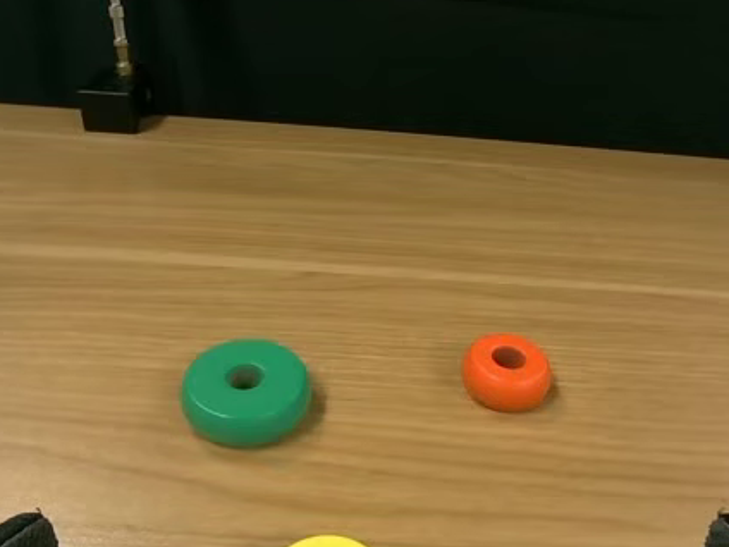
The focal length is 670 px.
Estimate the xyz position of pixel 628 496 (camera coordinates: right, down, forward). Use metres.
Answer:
(0.115, 0.097, 0.284)

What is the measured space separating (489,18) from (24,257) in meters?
0.481

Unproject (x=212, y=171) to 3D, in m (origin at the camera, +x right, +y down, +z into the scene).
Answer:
(-0.118, -0.079, 0.524)

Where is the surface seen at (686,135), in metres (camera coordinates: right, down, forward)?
(0.343, -0.147, 0.708)

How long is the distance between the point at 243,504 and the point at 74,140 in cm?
40.0

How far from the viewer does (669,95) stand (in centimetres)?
68.8

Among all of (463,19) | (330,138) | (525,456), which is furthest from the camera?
(463,19)

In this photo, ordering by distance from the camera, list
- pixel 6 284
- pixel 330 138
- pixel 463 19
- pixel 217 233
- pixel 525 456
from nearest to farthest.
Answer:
pixel 525 456, pixel 6 284, pixel 217 233, pixel 330 138, pixel 463 19

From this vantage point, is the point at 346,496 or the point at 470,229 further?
the point at 470,229

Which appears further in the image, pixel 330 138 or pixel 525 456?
pixel 330 138

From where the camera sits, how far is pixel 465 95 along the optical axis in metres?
0.705

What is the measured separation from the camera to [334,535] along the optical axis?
0.260 metres

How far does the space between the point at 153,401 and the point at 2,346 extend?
3.63 inches

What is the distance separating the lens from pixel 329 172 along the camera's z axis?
0.535m

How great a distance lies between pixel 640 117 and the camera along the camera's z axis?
70.2 centimetres

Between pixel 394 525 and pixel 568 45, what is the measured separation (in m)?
0.557

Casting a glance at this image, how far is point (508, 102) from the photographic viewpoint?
0.705 metres

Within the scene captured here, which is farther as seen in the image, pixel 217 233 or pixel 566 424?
pixel 217 233

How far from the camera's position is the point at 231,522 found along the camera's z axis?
0.262 m

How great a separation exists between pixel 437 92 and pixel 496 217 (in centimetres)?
26.2

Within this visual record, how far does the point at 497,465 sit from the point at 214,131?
0.406m

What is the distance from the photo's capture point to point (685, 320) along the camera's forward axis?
39.6 cm

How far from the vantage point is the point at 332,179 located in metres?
0.523
